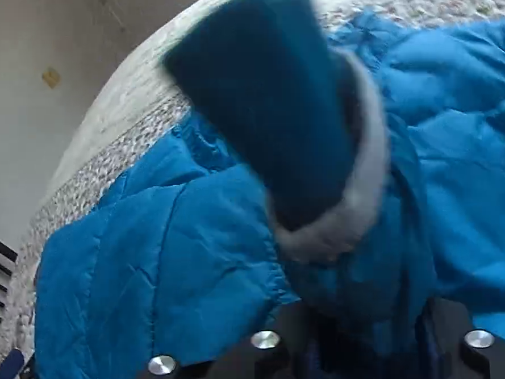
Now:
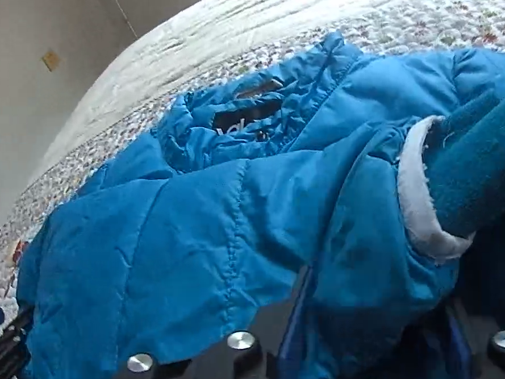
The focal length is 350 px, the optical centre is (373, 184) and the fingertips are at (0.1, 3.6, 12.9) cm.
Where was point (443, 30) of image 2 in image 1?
[476, 1]
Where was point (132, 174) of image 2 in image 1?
[156, 179]
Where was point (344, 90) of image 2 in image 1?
[390, 66]
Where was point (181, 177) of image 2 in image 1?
[206, 179]
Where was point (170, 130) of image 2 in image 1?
[196, 128]
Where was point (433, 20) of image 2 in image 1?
out of view
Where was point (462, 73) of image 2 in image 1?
out of view
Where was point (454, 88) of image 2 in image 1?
out of view
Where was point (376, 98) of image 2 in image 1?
[429, 71]
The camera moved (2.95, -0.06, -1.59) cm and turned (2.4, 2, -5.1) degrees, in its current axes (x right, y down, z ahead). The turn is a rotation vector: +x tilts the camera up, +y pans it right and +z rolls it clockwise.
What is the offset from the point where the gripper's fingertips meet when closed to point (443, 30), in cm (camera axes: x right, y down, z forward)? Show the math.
Match in image 1: (476, 1)
Lens distortion: too large to triangulate
Estimated depth ≈ 28.4 cm
Right of the camera ≈ 6.2 cm
Down from the camera ≈ -13.6 cm
From the fingertips = (right, down, depth) − fingertips = (6.2, -13.6, 28.4) − (0.1, 3.6, 12.9) = (6.1, -17.2, 15.5) cm
Between the fingers? no
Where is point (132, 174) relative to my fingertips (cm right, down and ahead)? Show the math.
Match in image 1: (156, 179)
Lens distortion: too large to triangulate
Estimated depth ≈ 24.5 cm
Right of the camera ≈ -20.4 cm
Down from the camera ≈ -0.9 cm
From the fingertips = (right, down, depth) − fingertips = (-20.4, -0.9, 24.5) − (0.1, 3.6, 12.9) = (-20.5, -4.5, 11.6) cm
Between the fingers? no
